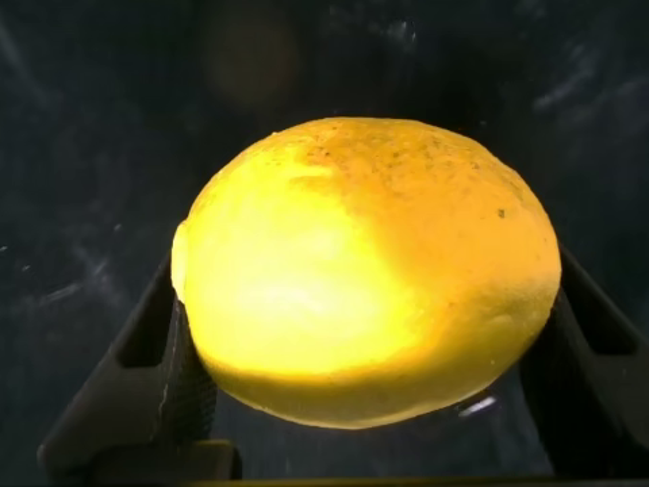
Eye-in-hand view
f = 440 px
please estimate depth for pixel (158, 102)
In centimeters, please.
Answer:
11.7 centimeters
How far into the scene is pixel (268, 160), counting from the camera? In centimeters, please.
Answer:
7.7 centimeters
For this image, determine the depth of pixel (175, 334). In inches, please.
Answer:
3.2 inches
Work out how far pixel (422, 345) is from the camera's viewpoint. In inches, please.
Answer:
2.6 inches
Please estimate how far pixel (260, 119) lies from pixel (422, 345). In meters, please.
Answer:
0.085 meters
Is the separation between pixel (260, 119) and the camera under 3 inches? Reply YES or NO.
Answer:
NO
